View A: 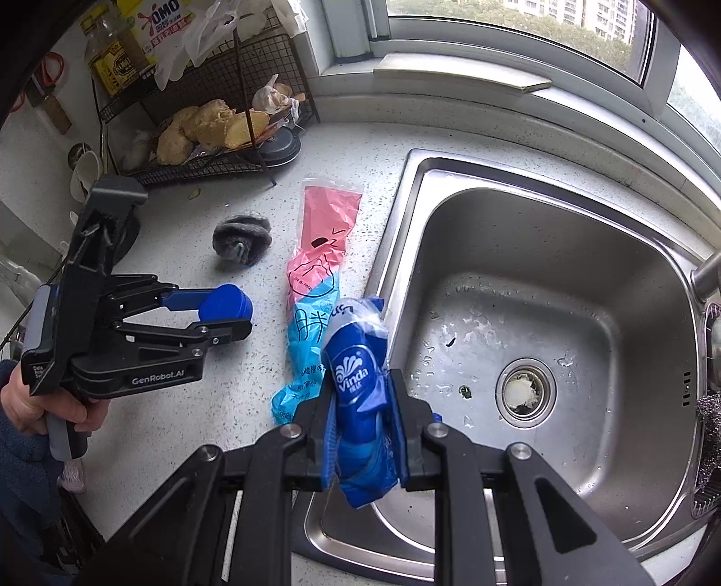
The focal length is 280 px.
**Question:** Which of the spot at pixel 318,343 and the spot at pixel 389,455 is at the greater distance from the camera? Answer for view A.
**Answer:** The spot at pixel 318,343.

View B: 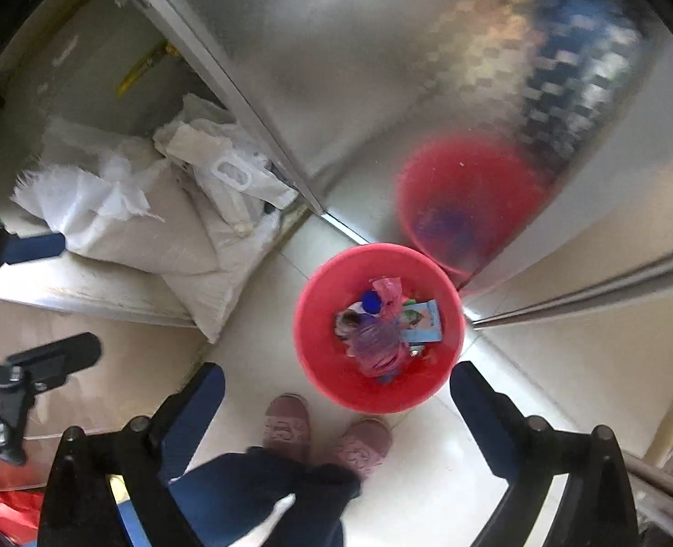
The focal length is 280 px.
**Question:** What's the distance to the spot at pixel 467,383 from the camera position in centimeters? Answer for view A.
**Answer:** About 34.4 cm.

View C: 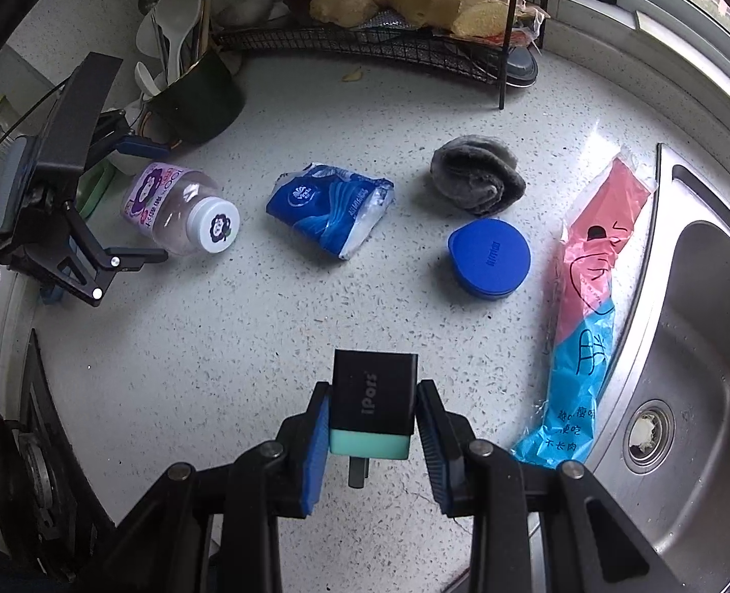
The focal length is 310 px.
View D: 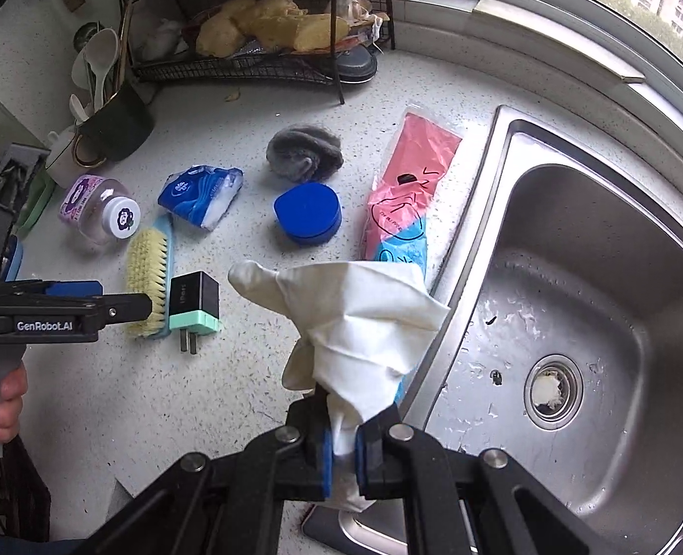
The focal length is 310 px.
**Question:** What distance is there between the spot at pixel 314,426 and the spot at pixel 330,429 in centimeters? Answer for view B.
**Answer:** About 3.4 cm.

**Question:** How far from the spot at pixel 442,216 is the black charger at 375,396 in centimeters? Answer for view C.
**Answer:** About 12.5 cm.

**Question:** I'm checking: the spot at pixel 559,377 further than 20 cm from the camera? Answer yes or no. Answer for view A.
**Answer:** Yes.

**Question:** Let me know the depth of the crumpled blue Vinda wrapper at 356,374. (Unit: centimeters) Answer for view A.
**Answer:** About 9.6 cm.

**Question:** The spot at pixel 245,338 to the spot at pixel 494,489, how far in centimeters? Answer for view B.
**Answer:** About 61.2 cm.

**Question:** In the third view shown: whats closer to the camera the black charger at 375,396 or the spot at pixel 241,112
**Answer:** The black charger at 375,396.

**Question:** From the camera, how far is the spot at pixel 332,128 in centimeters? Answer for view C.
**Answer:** About 22.4 cm.

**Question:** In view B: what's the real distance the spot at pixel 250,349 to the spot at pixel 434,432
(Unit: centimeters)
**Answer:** About 40.3 cm.

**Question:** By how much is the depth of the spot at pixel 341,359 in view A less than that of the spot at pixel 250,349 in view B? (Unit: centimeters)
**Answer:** 44.1 cm.

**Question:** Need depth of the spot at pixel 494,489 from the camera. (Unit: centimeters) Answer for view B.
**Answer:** About 34.4 cm.

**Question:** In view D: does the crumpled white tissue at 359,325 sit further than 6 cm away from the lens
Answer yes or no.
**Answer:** Yes.

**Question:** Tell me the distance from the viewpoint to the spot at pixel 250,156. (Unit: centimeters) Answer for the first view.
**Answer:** About 25.8 cm.

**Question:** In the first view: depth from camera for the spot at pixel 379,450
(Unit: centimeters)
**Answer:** About 9.0 cm.

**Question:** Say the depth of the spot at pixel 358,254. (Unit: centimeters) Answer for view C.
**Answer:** About 18.8 cm.

